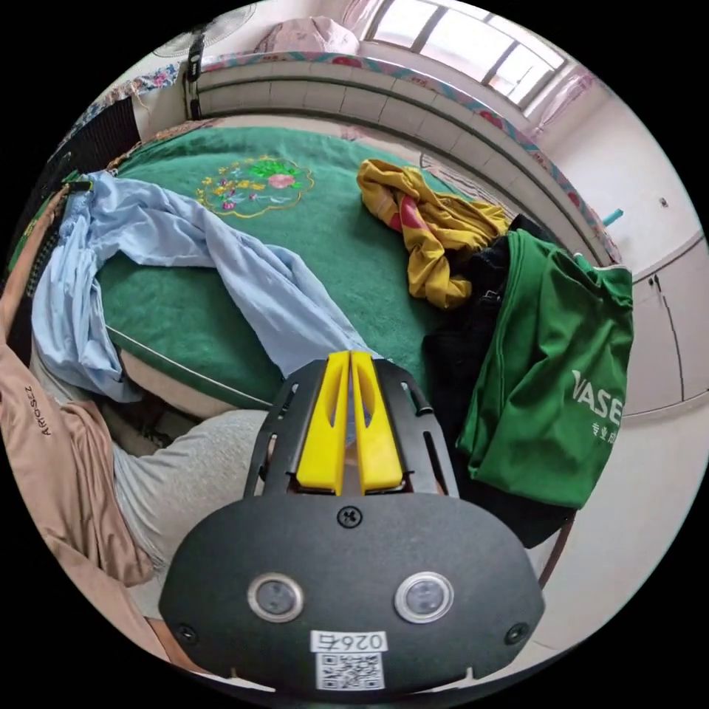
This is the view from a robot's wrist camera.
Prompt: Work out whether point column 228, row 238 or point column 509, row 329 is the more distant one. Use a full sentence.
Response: Between point column 228, row 238 and point column 509, row 329, the object deeper in the scene is point column 228, row 238.

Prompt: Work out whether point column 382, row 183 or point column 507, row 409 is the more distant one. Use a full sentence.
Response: Between point column 382, row 183 and point column 507, row 409, the object deeper in the scene is point column 382, row 183.

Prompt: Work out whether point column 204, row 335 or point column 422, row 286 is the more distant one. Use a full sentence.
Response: Between point column 204, row 335 and point column 422, row 286, the object deeper in the scene is point column 422, row 286.

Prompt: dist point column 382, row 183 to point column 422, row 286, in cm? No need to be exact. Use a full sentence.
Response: The 3D distance between point column 382, row 183 and point column 422, row 286 comes to 26 cm.

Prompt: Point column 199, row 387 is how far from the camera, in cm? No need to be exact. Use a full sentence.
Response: From the lens, point column 199, row 387 is about 28 cm away.

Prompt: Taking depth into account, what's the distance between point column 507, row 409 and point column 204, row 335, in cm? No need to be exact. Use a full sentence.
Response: The 3D distance between point column 507, row 409 and point column 204, row 335 comes to 45 cm.

